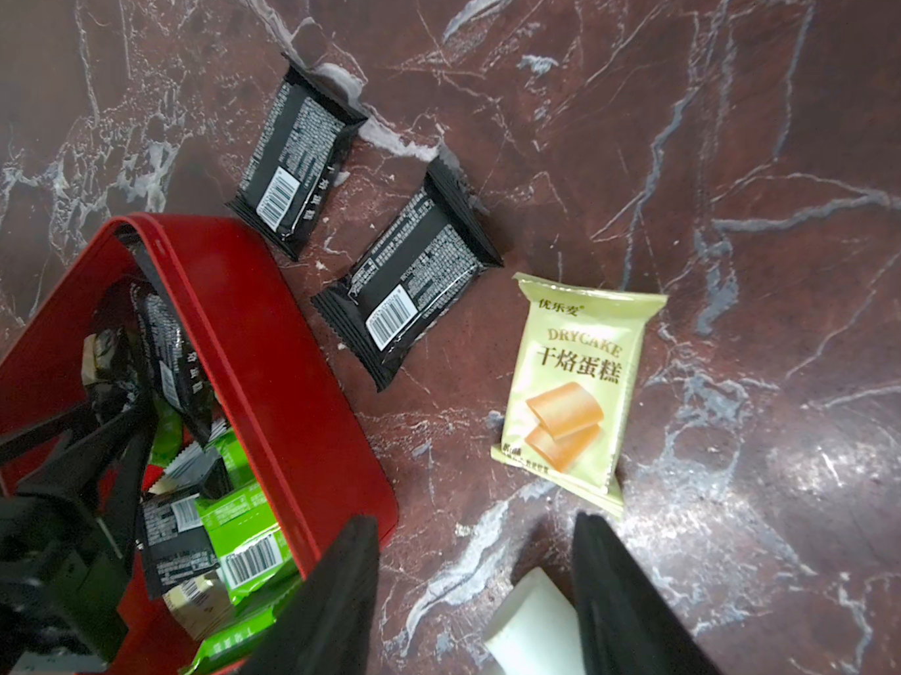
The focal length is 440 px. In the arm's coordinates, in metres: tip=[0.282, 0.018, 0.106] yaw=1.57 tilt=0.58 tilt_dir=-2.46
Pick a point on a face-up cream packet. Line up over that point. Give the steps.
Face-up cream packet: pixel (586, 325)
Where the gripper would land: (556, 420)
Error right in the picture ≈ 0.011 m
Error up in the picture ≈ 0.035 m
Picture right, in the arm's axes = (cos(yaw), sin(yaw)) = (cos(1.57), sin(1.57)) = (0.001, 1.000)
Picture up, in the arm's axes = (-sin(yaw), cos(yaw)) = (-1.000, 0.001)
Move = error right × picture right + error up × picture up = 0.011 × (0.001, 1.000) + 0.035 × (-1.000, 0.001) = (-0.035, 0.011) m
Goal = tip + move = (0.282, 0.018) + (-0.035, 0.011) = (0.247, 0.029) m
Length of the move = √((-0.035)² + 0.011²) = 0.037 m
Lined up before moving (within 0.02 m)? 0.037 ≥ 0.02, so no
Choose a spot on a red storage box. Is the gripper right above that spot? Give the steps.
Red storage box: pixel (315, 464)
Where the gripper would land: (556, 420)
Error right in the picture ≈ -0.099 m
Error up in the picture ≈ -0.025 m
Picture right, in the arm's axes = (cos(yaw), sin(yaw)) = (cos(1.57), sin(1.57)) = (0.001, 1.000)
Picture up, in the arm's axes = (-sin(yaw), cos(yaw)) = (-1.000, 0.001)
Move = error right × picture right + error up × picture up = -0.099 × (0.001, 1.000) + (-0.025) × (-1.000, 0.001) = (0.025, -0.099) m
Goal = tip + move = (0.282, 0.018) + (0.025, -0.099) = (0.307, -0.081) m
Length of the move = √(0.025² + (-0.099)²) = 0.102 m
Lined up (within 0.02 m)? 0.102 ≥ 0.02, so no
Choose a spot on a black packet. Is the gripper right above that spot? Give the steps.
Black packet: pixel (420, 264)
Where the gripper would land: (556, 420)
Error right in the picture ≈ -0.059 m
Error up in the picture ≈ 0.055 m
Picture right, in the arm's axes = (cos(yaw), sin(yaw)) = (cos(1.57), sin(1.57)) = (0.001, 1.000)
Picture up, in the arm's axes = (-sin(yaw), cos(yaw)) = (-1.000, 0.001)
Move = error right × picture right + error up × picture up = -0.059 × (0.001, 1.000) + 0.055 × (-1.000, 0.001) = (-0.055, -0.059) m
Goal = tip + move = (0.282, 0.018) + (-0.055, -0.059) = (0.227, -0.041) m
Length of the move = √((-0.055)² + (-0.059)²) = 0.081 m
Lined up (within 0.02 m)? 0.081 ≥ 0.02, so no
